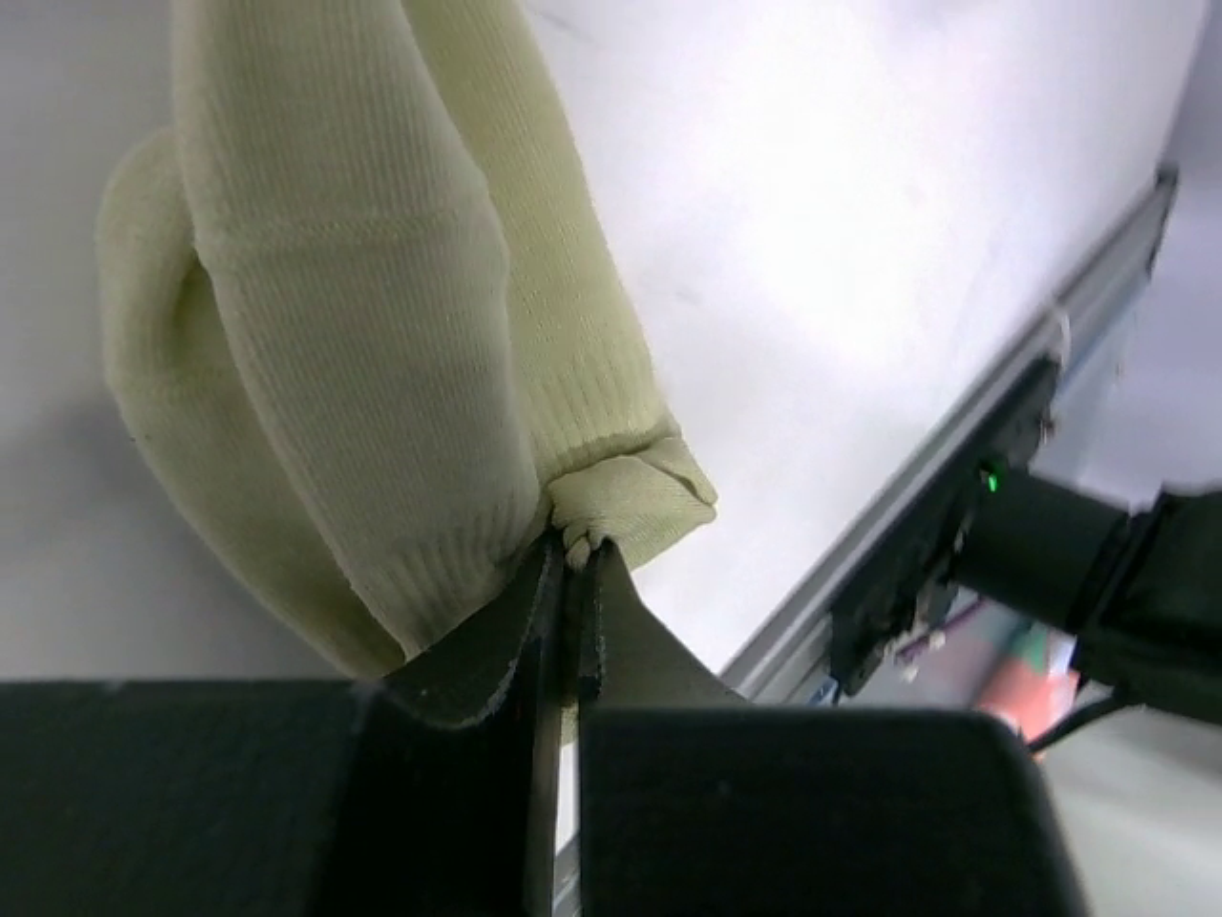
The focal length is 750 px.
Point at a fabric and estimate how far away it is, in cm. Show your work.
Position in the image: (379, 367)
Endpoints: (118, 401), (592, 213)
Size in pixels = √((592 - 118)² + (401 - 213)²) = 510 px
Real size ≈ 7.1 cm
Depth = focal length · real size / size in pixels = 750 · 7.1 / 510 = 10.4 cm
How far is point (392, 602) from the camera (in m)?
0.115
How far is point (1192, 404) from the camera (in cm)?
53.4
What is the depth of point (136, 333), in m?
0.083
